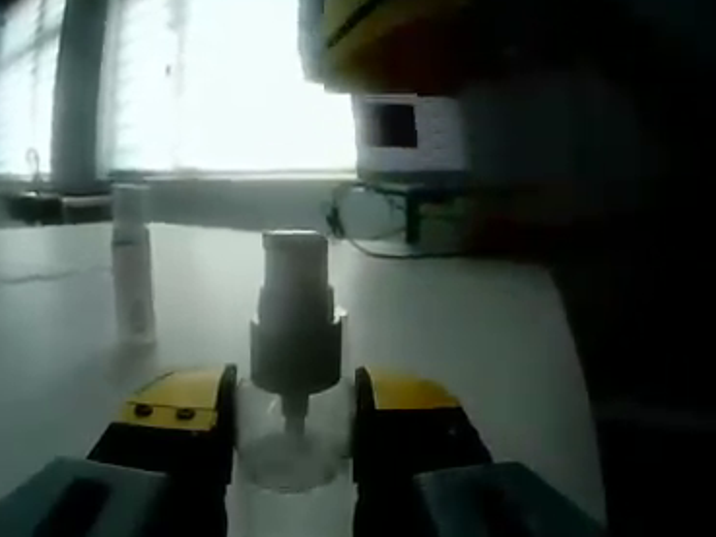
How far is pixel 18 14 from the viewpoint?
218.1 centimetres

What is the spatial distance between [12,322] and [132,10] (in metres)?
2.171

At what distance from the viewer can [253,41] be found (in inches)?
55.23

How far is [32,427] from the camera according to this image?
0.149 metres

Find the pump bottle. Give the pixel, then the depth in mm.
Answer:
[290, 489], 93 mm

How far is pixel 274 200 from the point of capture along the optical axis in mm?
1490

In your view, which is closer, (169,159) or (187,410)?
(187,410)

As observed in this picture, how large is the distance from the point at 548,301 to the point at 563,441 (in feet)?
0.945

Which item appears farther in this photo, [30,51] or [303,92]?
[30,51]

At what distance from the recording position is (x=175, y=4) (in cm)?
153.3

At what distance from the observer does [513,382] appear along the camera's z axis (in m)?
0.251

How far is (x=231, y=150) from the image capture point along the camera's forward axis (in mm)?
1530

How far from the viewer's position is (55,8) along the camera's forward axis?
6.439 feet

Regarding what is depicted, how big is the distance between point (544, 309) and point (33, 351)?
46.6cm

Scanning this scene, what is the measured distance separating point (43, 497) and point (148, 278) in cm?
24.8

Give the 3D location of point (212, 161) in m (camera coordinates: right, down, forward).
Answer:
(-0.592, -0.431, 1.578)

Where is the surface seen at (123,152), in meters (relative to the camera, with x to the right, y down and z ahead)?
(-1.193, -0.572, 1.811)

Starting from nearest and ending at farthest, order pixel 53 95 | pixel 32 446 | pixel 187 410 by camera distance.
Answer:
pixel 187 410 → pixel 32 446 → pixel 53 95
